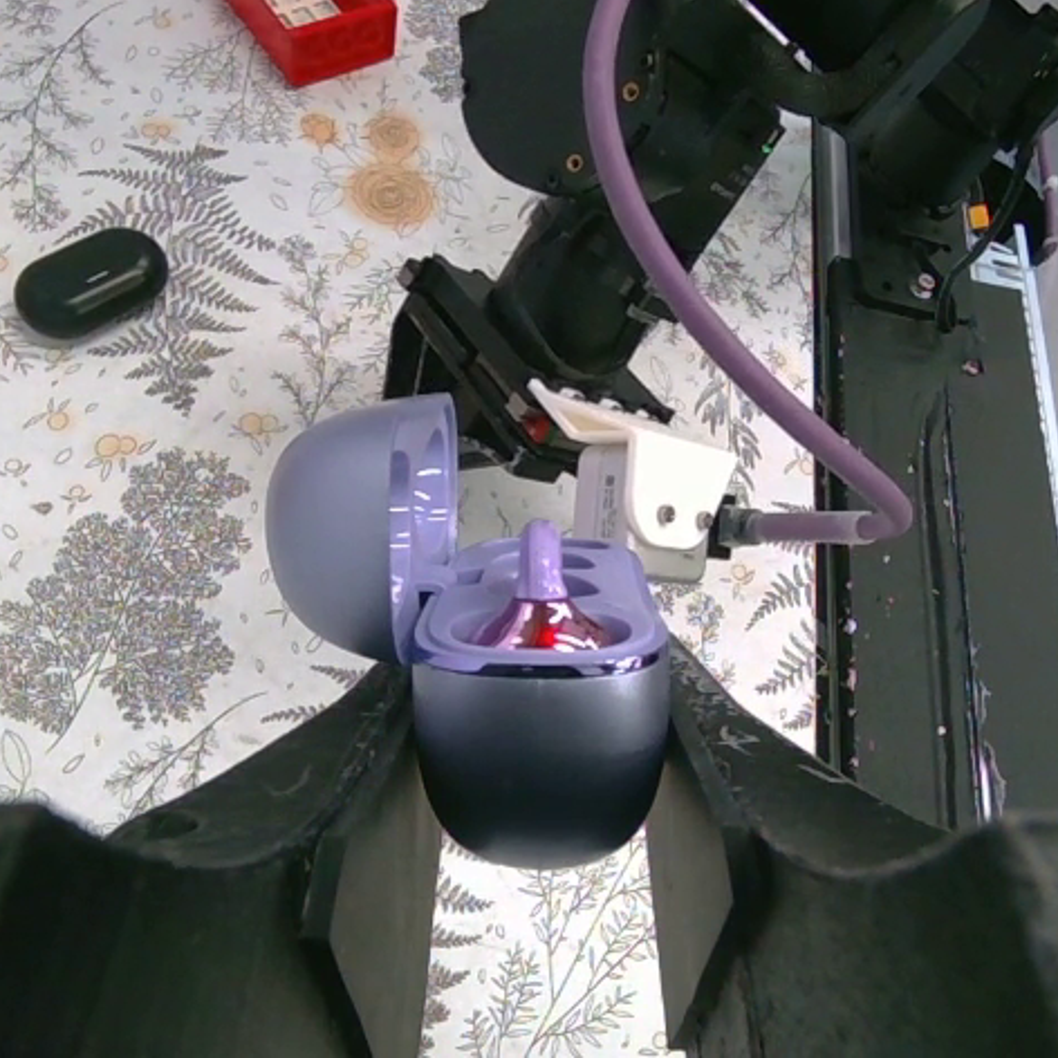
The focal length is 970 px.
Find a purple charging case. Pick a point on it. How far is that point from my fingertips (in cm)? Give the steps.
Where the fingertips would meet: pixel (544, 652), depth ≈ 14.9 cm
Purple charging case: pixel (536, 720), depth ≈ 9.2 cm
Forward = object depth - fingertip depth = 9.2 - 14.9 = -5.7 cm
Right of the fingertips ≈ 0.0 cm
Down from the fingertips ≈ -0.1 cm
Distance = sqrt(forward^2 + right^2 + down^2) = sqrt((-5.7)^2 + 0.0^2 + (-0.1)^2) = 5.7 cm
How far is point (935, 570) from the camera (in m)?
0.475
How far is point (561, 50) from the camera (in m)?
0.245
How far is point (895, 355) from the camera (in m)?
0.525
